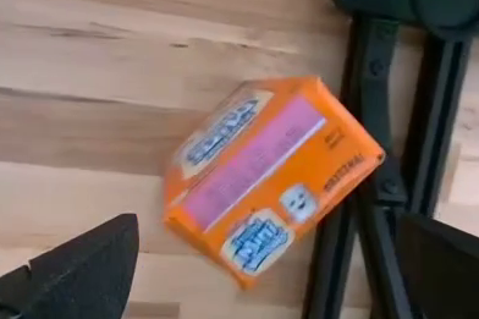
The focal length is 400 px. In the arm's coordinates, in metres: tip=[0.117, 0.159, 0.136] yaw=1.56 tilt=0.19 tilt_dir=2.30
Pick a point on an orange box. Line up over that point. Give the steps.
Orange box: pixel (280, 154)
Spot straight below the gripper: (256, 198)
Gap right in the image ~ 0.008 m
Gap up in the image ~ 0.015 m
Image right, in the arm's axes = (cos(yaw), sin(yaw)) = (cos(1.56), sin(1.56)) = (0.011, 1.000)
Image up, in the arm's axes = (-sin(yaw), cos(yaw)) = (-1.000, 0.011)
Move = gap right * image right + gap up * image up = 0.008 * (0.011, 1.000) + 0.015 * (-1.000, 0.011) = (-0.015, 0.008) m
Goal = tip + move = (0.117, 0.159) + (-0.015, 0.008) = (0.102, 0.167) m
Length of the move = sqrt((-0.015)**2 + 0.008**2) = 0.017 m
Lined up before moving (within 0.02 m)? 0.017 < 0.02, so yes
